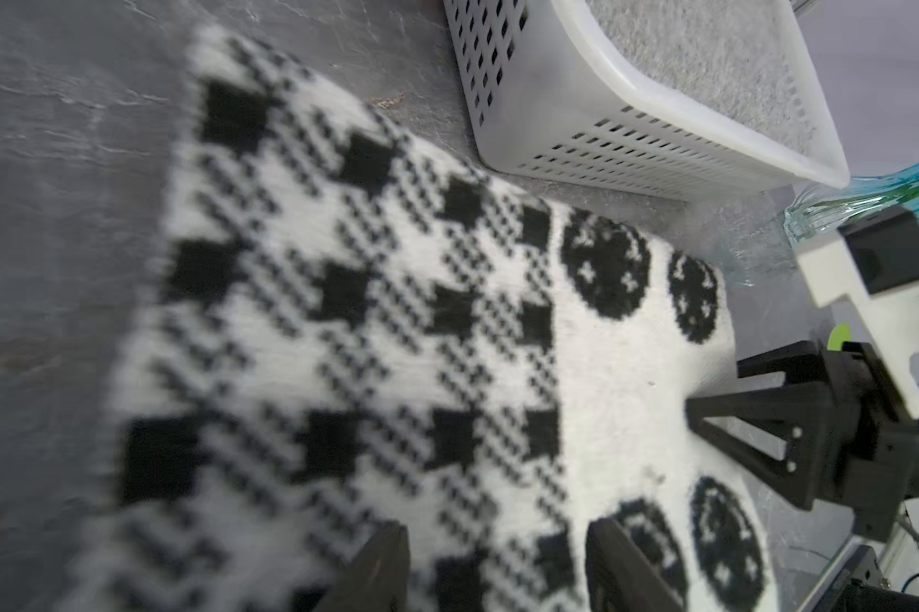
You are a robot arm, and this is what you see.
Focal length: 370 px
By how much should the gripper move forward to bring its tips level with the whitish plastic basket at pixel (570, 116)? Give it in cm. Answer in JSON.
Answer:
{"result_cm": 12}
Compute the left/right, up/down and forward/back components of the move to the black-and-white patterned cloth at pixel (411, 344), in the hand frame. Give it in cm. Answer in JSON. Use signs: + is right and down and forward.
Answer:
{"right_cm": -3, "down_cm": -1, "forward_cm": 7}
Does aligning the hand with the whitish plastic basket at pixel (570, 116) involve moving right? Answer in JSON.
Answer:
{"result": true}
